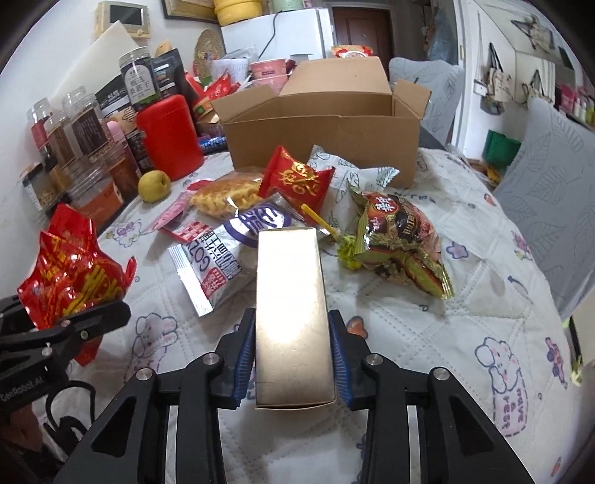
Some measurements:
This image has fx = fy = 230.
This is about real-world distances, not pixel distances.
What is the distance between the spot at pixel (x=259, y=159) and the spot at pixel (x=424, y=300), measured point to point?

~23.5 centimetres

Depth of the spot at pixel (x=416, y=359) from the viewer?

~11.4 centimetres

I'd like to know the distance between the spot at pixel (x=325, y=318) and the spot at pixel (x=416, y=359).

~6.8 centimetres

Is the spot at pixel (x=424, y=300) more in the foreground than the spot at pixel (x=259, y=159)? Return a boolean.

True

what is distance of the spot at pixel (x=321, y=89) to the camera

~36.9 centimetres

what is distance of the spot at pixel (x=335, y=112) to the camera

~38.7 centimetres

The spot at pixel (x=325, y=318): less than 20 centimetres from camera? Return a boolean.

True

